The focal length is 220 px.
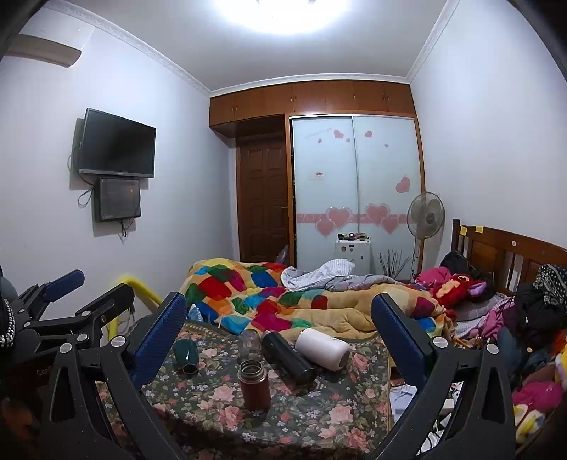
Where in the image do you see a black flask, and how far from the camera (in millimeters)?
(289,357), 472 millimeters

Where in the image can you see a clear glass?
(250,345)

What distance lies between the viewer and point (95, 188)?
1.049 m

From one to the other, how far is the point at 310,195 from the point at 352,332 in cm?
181.7

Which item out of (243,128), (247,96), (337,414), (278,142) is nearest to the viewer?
(337,414)

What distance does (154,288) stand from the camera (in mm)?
1645

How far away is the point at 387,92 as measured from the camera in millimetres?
1930

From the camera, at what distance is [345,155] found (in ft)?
7.225

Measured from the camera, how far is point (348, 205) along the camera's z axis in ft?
7.447

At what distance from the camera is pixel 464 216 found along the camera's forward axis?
3.996 feet

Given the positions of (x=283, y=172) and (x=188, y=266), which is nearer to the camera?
(x=188, y=266)

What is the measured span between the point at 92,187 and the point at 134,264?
2.260ft

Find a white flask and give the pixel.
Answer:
(323, 348)

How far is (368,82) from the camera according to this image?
6.452 ft

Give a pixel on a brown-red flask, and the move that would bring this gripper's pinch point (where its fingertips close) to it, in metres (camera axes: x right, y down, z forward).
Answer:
(253,384), offset (-0.044, 0.248, 0.212)

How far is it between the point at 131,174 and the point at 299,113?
73.59 inches

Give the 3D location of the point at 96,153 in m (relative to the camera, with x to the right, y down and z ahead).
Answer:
(-1.144, -0.514, 0.965)

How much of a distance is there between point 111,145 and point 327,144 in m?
2.075

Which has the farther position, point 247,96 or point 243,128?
point 243,128

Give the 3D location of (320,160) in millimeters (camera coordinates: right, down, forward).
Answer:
(487, -815, 2283)

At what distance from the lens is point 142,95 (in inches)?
52.23

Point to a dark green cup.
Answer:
[186, 355]

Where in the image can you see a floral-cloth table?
(340,400)
